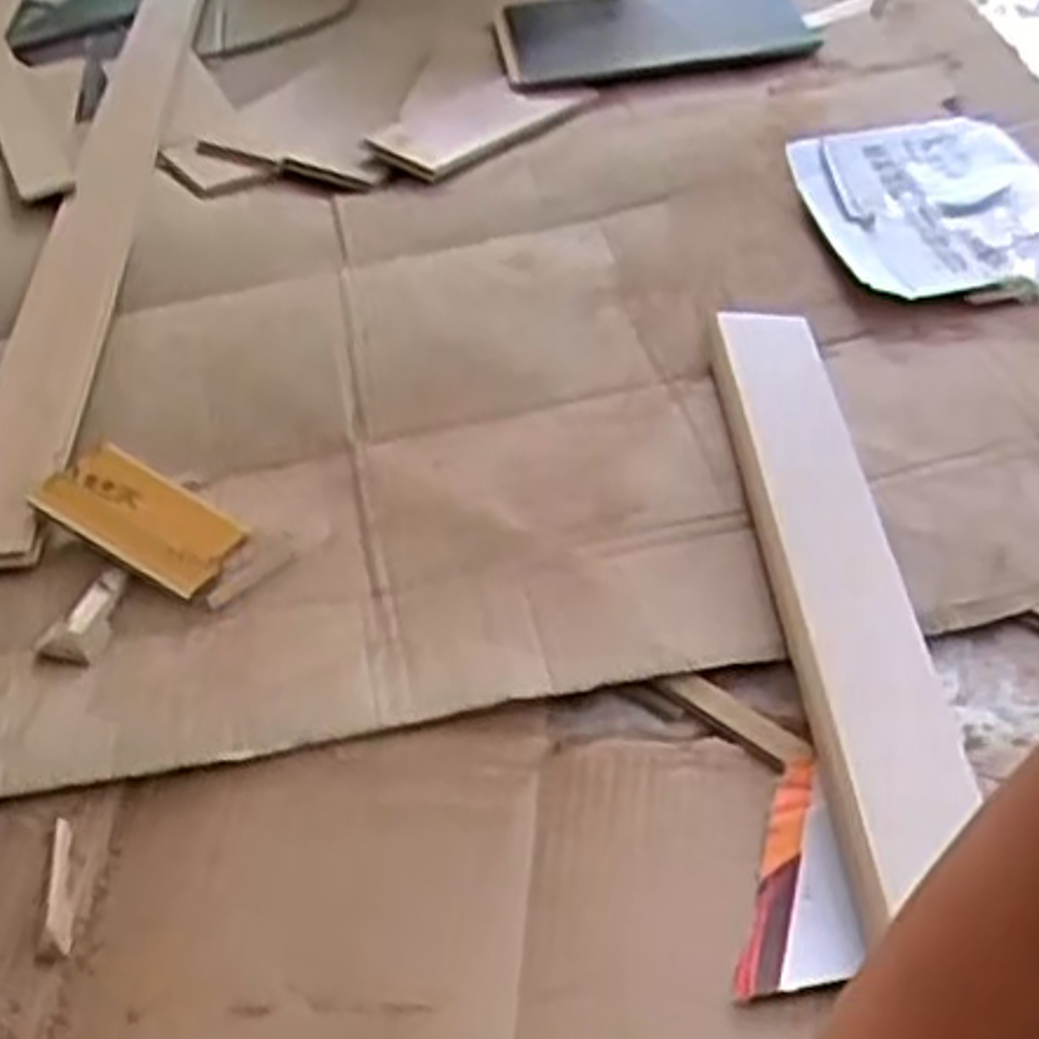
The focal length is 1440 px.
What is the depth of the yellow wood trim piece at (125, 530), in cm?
84.1
